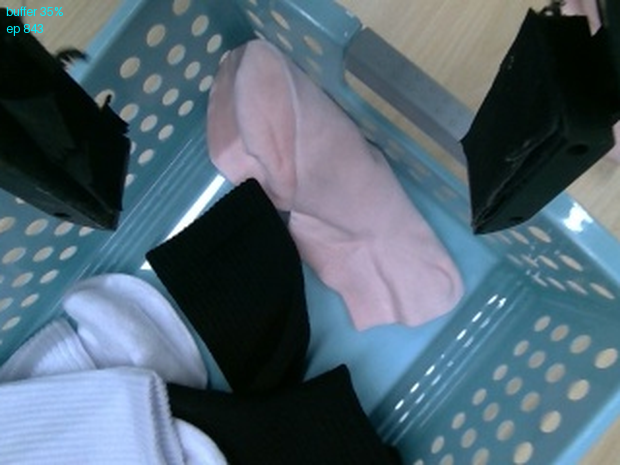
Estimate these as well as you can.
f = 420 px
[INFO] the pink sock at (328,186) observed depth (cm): 18.4
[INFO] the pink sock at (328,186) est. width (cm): 5.5
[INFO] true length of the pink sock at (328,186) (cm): 15.7
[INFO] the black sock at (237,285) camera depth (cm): 21.3
